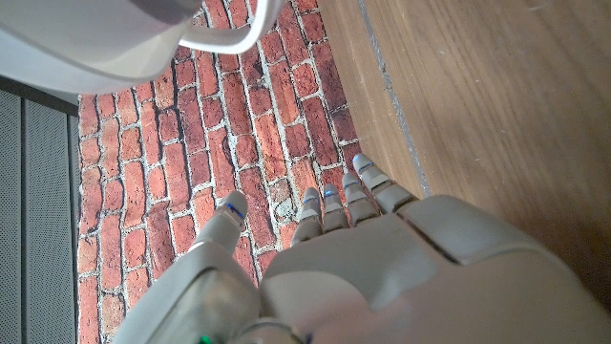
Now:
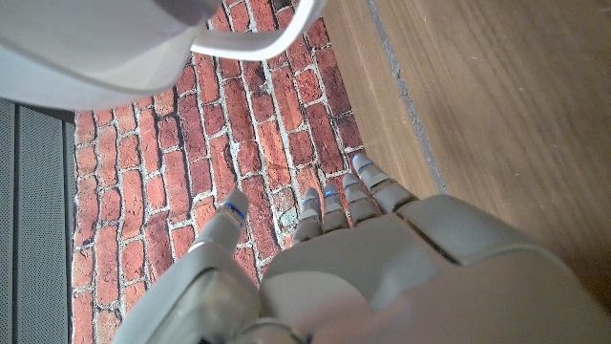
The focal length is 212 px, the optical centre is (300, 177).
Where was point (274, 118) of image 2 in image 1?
[271, 111]
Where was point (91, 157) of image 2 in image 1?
[94, 148]
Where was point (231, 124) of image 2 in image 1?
[229, 117]
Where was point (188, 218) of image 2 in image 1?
[188, 208]
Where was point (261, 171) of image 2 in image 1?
[258, 163]
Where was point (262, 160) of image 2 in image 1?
[259, 152]
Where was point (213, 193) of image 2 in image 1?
[211, 184]
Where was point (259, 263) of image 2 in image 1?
[255, 251]
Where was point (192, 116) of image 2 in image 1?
[191, 109]
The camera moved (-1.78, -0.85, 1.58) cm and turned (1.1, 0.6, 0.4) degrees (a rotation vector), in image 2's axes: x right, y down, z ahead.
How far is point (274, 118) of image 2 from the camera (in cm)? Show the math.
Same point in image 1: (271, 111)
Lens distortion: small
With the camera's turn undone = (271, 111) rotated by (-1.1, -0.6, -0.4) degrees = (268, 116)
Disparity in x = 268 - 274 = -6 px, too small to triangulate
Depth by eye ≈ 58.7 cm
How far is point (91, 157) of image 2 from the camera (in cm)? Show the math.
Same point in image 1: (94, 148)
Lens distortion: small
With the camera's turn undone = (94, 148) rotated by (-1.1, -0.6, -0.4) degrees = (90, 153)
Disparity in y = 153 - 157 = -4 px, too small to triangulate
Depth by eye ≈ 63.5 cm
